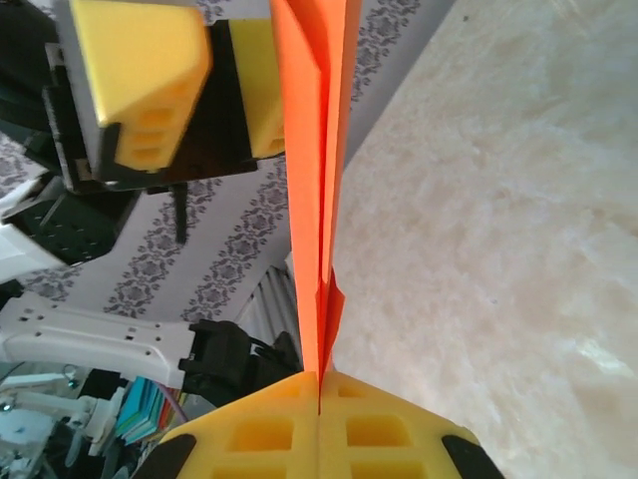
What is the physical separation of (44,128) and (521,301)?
34.4cm

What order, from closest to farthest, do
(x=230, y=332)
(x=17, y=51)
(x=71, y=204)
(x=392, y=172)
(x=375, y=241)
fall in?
(x=17, y=51) < (x=71, y=204) < (x=230, y=332) < (x=375, y=241) < (x=392, y=172)

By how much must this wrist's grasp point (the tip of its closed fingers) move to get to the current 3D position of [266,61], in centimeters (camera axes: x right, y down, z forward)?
(-1.9, -10.0, 4.6)

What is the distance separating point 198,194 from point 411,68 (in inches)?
17.29

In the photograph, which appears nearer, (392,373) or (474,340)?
(474,340)

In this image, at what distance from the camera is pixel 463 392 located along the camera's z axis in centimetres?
31.4

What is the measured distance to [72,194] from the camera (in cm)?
23.9

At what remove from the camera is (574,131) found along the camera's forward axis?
342mm

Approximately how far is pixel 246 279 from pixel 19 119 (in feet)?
1.960

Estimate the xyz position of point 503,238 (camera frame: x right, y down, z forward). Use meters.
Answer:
(0.167, -0.005, 0.352)

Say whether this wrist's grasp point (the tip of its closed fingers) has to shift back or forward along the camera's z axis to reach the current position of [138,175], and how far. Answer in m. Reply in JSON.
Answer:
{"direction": "forward", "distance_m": 0.032}

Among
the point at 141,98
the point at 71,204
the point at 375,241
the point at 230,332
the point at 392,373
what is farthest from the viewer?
the point at 375,241

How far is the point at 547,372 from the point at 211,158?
0.260 metres

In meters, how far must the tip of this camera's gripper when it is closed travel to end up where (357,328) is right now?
0.381

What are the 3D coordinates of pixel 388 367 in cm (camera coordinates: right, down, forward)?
(7.0, 12.5, 39.5)

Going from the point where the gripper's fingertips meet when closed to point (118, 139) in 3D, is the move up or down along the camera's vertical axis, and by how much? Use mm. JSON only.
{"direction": "up", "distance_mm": 62}

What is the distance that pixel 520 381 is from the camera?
0.281 m

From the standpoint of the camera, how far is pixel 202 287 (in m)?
0.770

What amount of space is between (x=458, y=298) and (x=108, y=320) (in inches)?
14.74

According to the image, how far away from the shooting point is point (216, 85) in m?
0.167

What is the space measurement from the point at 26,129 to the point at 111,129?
0.171 m

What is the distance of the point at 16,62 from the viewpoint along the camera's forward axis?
0.613 feet

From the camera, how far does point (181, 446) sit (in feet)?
0.197

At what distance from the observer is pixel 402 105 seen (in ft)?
2.111

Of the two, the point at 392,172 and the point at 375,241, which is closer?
the point at 375,241

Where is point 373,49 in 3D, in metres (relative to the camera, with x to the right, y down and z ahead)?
(0.094, -0.338, 0.677)

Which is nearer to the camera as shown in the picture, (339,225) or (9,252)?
(9,252)
